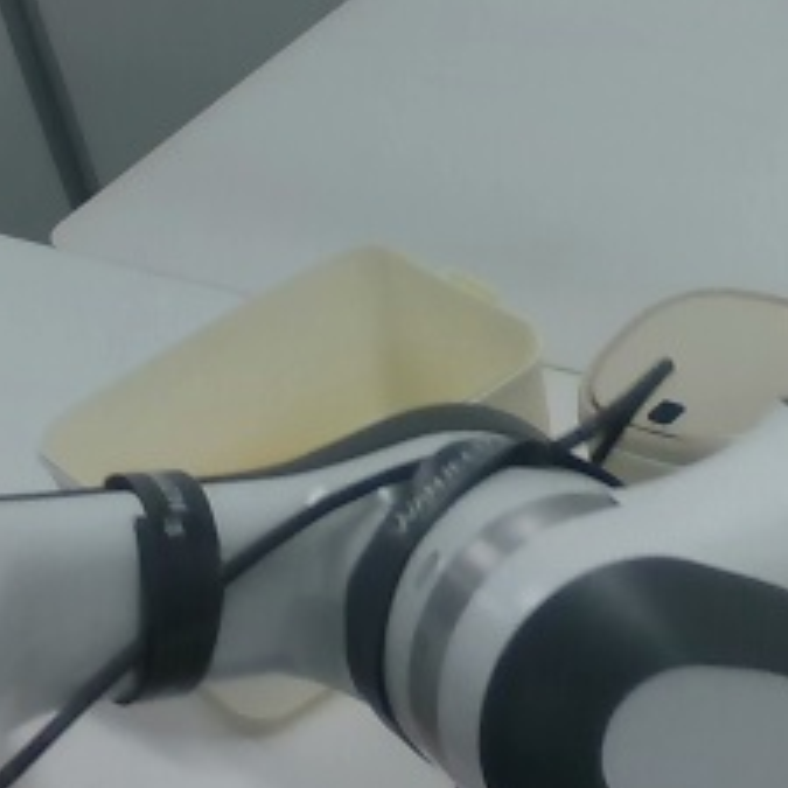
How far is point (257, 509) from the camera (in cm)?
62.6
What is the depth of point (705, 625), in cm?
54.5
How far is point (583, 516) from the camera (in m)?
0.577
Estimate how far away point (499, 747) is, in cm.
54.7
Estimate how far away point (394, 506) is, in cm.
62.4
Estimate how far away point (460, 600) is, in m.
0.572
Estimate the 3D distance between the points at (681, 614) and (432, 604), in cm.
7.4
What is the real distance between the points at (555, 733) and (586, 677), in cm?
1.7
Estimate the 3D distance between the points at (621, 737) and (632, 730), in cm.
0.3
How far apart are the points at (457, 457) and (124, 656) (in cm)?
11.3
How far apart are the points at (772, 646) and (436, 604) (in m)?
0.092
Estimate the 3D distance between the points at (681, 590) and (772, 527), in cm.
3.8
